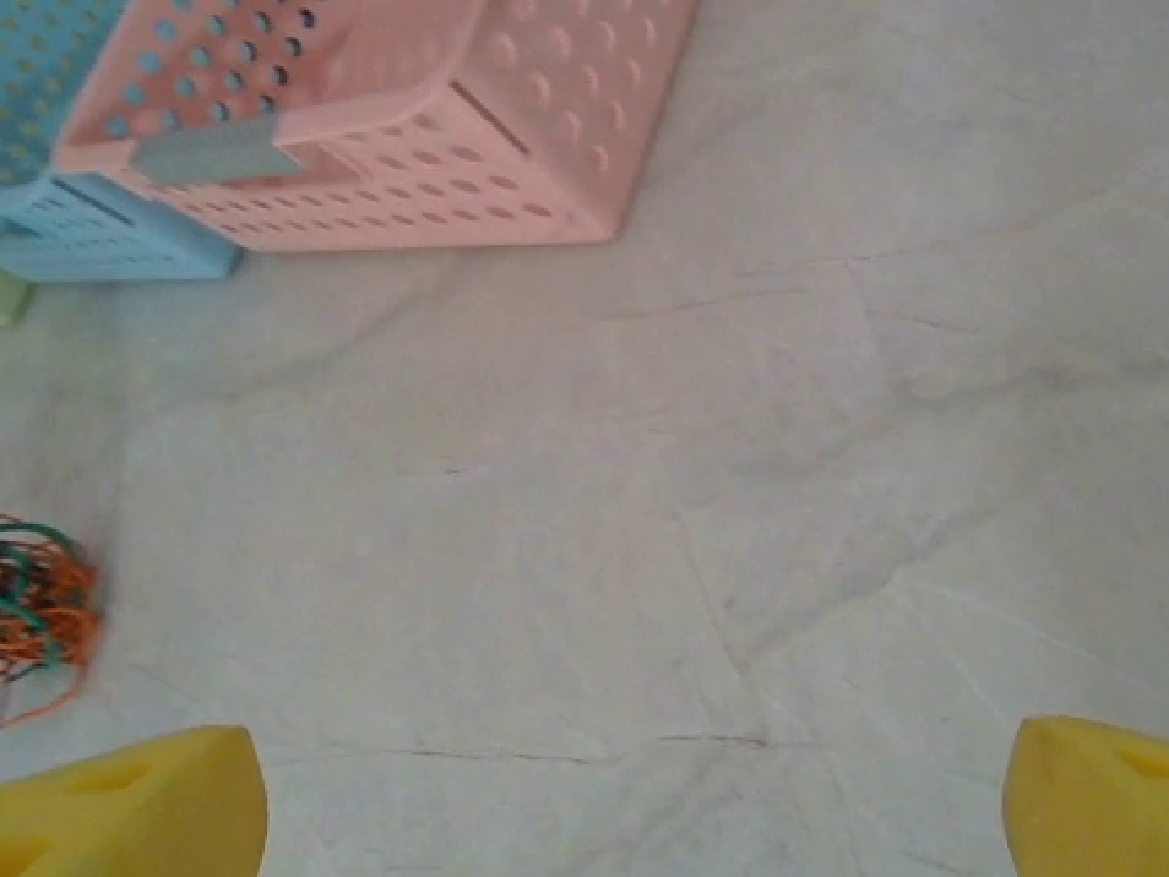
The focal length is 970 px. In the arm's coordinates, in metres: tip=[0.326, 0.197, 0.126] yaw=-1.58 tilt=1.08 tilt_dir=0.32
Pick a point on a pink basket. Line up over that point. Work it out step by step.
Pink basket: pixel (400, 33)
Spot straight below the gripper: (957, 860)
Error right in the picture ≈ -0.166 m
Error up in the picture ≈ 0.321 m
Picture right, in the arm's axes = (cos(yaw), sin(yaw)) = (cos(-1.58), sin(-1.58)) = (-0.009, -1.000)
Picture up, in the arm's axes = (-sin(yaw), cos(yaw)) = (1.000, -0.009)
Move = error right × picture right + error up × picture up = -0.166 × (-0.009, -1.000) + 0.321 × (1.000, -0.009) = (0.322, 0.163) m
New position = tip + move = (0.326, 0.197) + (0.322, 0.163) = (0.648, 0.360) m
Distance to move = √(0.322² + 0.163²) = 0.361 m
Lined up to begin with (within 0.02 m)? 0.361 ≥ 0.02, so no
